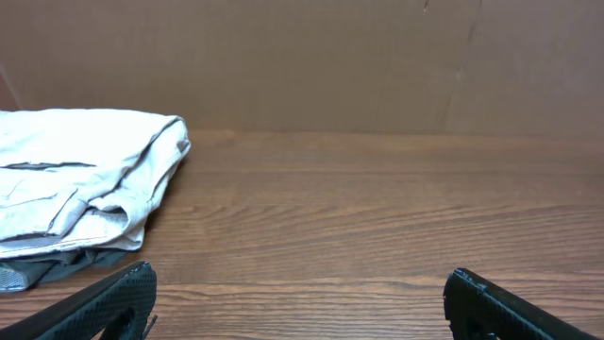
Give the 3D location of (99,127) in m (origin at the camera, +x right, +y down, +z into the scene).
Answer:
(-0.272, -0.059, 0.407)

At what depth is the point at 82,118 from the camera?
0.42m

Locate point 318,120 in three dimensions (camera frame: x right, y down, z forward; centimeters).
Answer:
(3.2, -10.1, 61.7)

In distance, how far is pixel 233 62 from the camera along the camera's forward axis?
54.5 cm

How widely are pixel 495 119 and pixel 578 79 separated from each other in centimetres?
16.6

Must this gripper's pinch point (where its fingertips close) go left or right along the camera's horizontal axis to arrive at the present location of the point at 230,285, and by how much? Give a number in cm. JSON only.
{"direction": "left", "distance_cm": 6.7}

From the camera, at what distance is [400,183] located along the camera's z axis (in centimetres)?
46.7

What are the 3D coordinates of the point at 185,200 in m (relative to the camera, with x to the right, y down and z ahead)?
(-0.154, 0.039, 0.403)

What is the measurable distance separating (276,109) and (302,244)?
1.076 feet

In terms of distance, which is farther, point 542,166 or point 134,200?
point 542,166

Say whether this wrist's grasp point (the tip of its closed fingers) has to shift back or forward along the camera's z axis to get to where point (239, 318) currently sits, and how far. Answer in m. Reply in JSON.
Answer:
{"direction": "forward", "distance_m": 0.168}

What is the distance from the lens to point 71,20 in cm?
49.0

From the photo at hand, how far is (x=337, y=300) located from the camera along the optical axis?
0.931ft

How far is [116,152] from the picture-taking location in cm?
36.3

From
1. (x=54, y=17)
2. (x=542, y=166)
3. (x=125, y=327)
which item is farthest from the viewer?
(x=542, y=166)

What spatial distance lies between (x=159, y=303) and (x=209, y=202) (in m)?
0.15

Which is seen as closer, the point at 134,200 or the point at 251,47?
the point at 134,200

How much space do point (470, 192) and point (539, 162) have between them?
207 mm

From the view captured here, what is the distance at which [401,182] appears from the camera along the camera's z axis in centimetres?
46.9

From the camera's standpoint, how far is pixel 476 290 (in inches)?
3.14

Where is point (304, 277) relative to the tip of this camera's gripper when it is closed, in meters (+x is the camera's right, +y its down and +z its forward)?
(0.003, 0.072, 0.209)

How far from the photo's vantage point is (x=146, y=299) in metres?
0.09

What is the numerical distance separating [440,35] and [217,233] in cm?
50.3

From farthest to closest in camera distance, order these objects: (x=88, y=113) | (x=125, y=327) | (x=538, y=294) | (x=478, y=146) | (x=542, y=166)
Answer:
(x=478, y=146) > (x=542, y=166) > (x=88, y=113) > (x=538, y=294) > (x=125, y=327)

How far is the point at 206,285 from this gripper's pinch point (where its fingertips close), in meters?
0.23

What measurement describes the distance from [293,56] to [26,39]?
442 mm

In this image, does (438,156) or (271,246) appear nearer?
(271,246)
